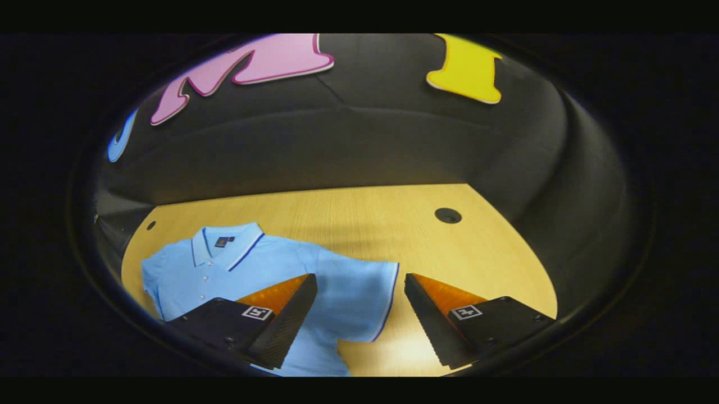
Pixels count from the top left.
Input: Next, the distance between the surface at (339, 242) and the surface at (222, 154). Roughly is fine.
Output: 325 millimeters
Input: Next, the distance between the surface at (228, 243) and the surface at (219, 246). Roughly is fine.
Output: 25 millimeters
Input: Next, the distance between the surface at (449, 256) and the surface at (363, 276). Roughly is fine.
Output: 151 millimeters
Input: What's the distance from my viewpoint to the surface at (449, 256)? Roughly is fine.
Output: 269 millimeters
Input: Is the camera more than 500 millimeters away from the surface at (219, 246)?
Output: no
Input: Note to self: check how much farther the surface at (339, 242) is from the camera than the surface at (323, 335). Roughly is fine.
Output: 139 millimeters
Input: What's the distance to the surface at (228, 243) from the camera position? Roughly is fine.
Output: 273 millimeters
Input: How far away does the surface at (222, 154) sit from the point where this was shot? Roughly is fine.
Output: 285 millimeters
